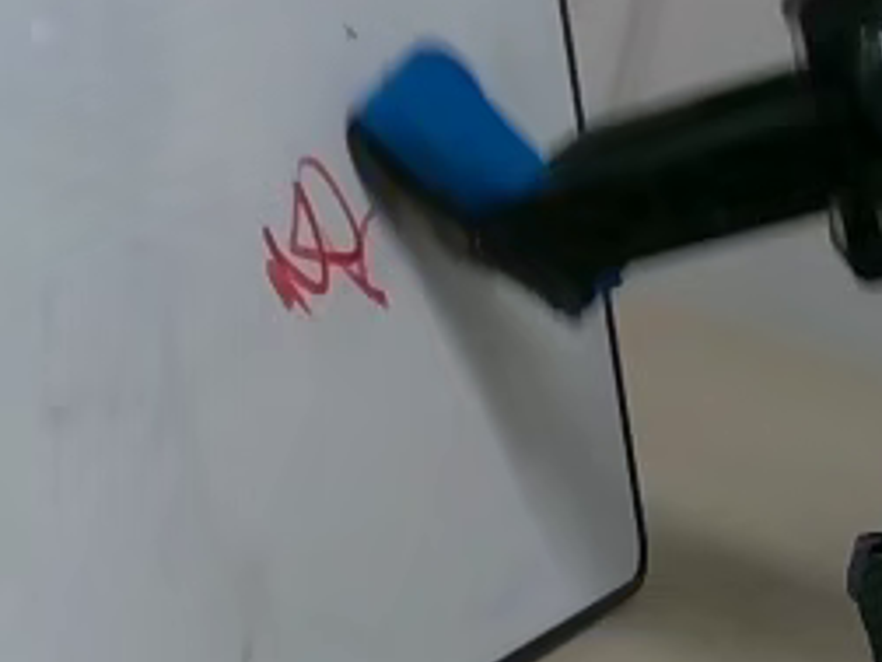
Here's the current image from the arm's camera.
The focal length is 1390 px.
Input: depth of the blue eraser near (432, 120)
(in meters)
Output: 0.283 m
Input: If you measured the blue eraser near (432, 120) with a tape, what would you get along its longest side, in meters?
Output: 0.036 m
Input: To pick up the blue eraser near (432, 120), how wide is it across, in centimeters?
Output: 2.5 cm
